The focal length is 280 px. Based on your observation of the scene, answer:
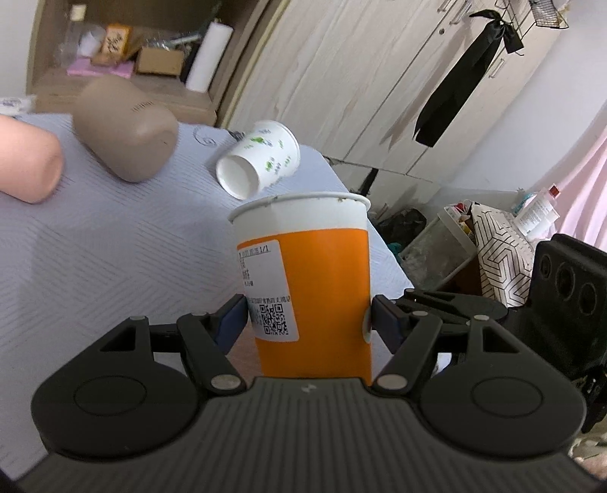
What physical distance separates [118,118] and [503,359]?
277 millimetres

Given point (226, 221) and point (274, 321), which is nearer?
point (274, 321)

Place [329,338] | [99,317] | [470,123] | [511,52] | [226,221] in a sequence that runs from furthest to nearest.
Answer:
1. [470,123]
2. [511,52]
3. [226,221]
4. [99,317]
5. [329,338]

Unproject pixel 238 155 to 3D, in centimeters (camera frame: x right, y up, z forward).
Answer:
(-6.4, 7.4, 25.6)

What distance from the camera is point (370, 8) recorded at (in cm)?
45.9

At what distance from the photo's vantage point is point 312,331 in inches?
4.66

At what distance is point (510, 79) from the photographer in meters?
0.810

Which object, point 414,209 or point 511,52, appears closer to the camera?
point 511,52

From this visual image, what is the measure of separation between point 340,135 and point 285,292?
704 millimetres

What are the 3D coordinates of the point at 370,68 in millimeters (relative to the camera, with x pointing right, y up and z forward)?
(158, 405, 597)

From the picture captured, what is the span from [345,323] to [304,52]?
0.575 m

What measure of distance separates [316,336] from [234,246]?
0.147 m

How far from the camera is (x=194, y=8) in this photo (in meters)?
0.559

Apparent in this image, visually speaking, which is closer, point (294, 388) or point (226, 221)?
point (294, 388)

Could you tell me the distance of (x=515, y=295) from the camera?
0.495m

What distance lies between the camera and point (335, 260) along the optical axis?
0.400 ft

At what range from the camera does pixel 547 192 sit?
0.583m

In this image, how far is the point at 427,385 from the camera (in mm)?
56

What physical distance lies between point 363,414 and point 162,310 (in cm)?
16.7

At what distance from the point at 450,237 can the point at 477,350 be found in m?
0.982

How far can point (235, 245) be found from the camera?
24.6 cm

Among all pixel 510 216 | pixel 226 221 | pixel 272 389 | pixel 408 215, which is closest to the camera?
pixel 272 389

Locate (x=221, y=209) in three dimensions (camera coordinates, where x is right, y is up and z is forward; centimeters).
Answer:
(-8.2, 2.3, 26.5)
